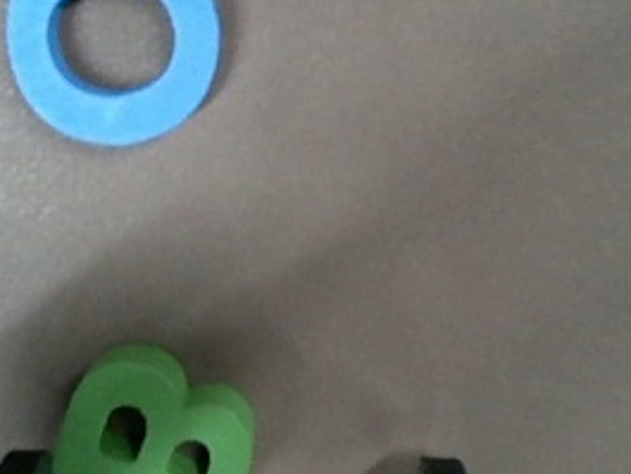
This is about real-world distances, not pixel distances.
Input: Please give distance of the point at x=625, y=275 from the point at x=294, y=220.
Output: 5.6cm.
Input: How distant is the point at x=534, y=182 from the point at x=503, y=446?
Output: 4.7cm.
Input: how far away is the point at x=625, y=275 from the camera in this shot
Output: 15.6cm.
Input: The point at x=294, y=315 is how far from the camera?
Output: 15.6cm.
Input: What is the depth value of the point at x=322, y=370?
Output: 15.9cm.
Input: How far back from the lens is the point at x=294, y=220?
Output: 15.2cm.
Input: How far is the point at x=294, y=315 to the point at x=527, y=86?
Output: 5.3cm.
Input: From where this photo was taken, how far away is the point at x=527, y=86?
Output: 14.7cm.
